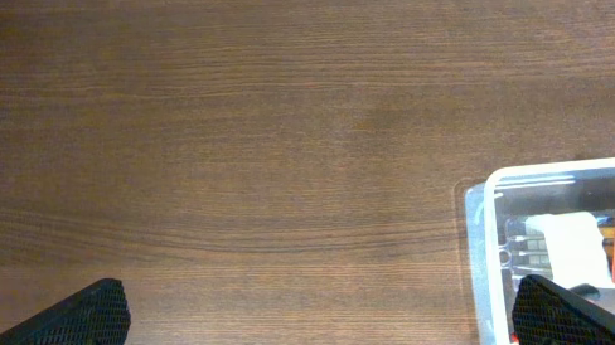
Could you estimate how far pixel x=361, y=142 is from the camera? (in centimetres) 41.4
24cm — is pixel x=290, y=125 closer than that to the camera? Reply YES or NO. NO
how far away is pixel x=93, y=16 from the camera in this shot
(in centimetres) 46.1
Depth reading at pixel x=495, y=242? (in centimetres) 29.6
